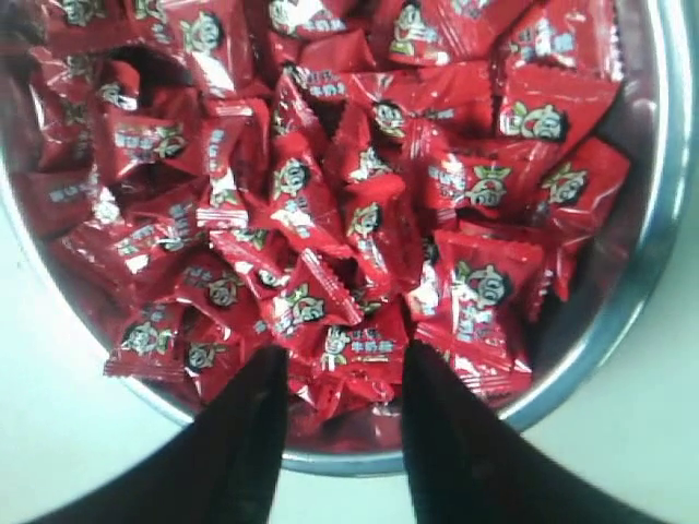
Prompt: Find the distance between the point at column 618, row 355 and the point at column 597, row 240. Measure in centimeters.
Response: About 5.5 cm.

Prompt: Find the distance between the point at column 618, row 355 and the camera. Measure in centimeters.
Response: About 18.8 cm.

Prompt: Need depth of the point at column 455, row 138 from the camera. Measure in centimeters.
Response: About 16.4 cm.

